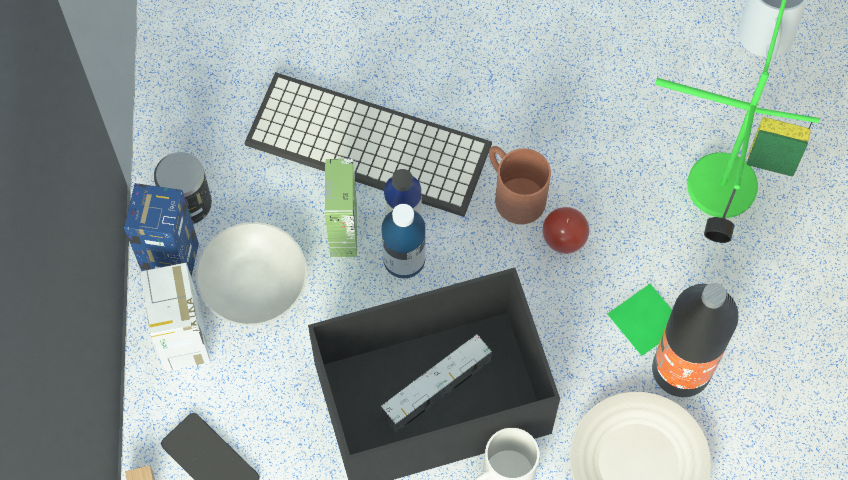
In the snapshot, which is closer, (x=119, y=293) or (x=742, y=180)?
(x=742, y=180)

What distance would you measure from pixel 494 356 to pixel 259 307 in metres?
0.36

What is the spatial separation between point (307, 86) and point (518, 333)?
20.68 inches

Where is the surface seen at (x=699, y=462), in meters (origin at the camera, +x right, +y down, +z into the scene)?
(0.393, 0.317, 2.503)

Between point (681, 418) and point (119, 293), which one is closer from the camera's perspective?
point (681, 418)

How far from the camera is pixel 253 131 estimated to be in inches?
106.47

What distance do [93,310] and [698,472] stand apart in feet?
3.75

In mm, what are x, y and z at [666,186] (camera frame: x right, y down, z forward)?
(371, -82, 2686)

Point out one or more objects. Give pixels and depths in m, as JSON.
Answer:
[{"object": "cap", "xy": [719, 230], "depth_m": 2.426}, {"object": "box", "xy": [160, 228], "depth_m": 2.441}]

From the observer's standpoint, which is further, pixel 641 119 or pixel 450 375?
pixel 641 119

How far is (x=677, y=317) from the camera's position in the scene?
234.9 centimetres

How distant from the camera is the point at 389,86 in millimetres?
2750

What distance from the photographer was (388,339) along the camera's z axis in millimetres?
2555

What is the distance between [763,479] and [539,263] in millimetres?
455

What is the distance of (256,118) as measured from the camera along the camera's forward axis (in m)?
2.71

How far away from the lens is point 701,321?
7.607 feet

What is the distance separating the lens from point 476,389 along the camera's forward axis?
2558 millimetres

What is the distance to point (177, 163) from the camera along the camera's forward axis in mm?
2578
